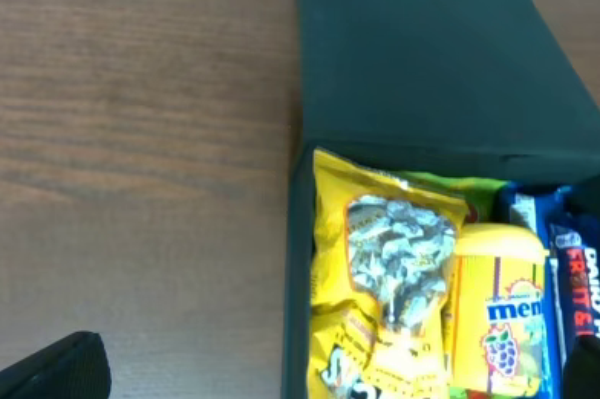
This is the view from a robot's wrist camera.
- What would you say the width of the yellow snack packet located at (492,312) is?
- 53 mm
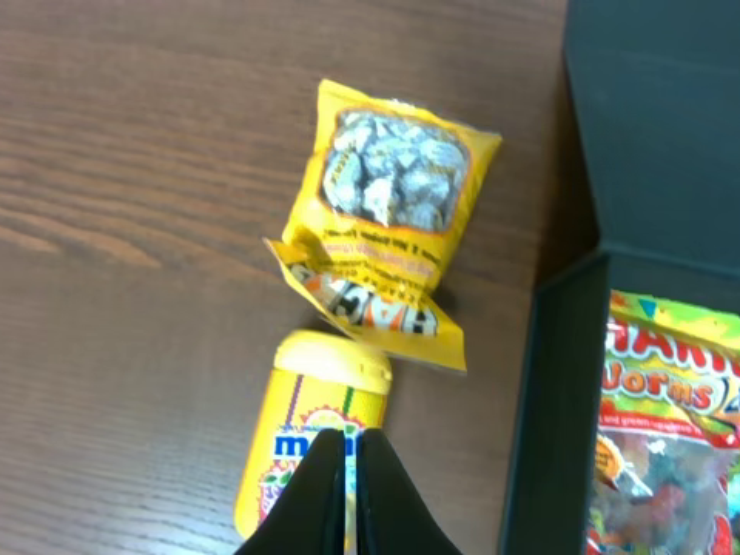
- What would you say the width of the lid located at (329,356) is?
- 19 mm
